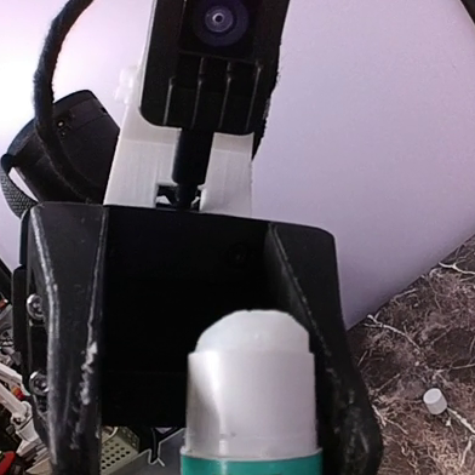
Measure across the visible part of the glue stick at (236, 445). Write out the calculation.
Physical size ≈ 2.1 cm
Opposite edges: (184, 445), (318, 445)
Size in the image = 318 - 184 = 134 px
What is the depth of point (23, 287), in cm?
11.5
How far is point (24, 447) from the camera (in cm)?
112.5
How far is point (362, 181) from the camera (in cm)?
68.2
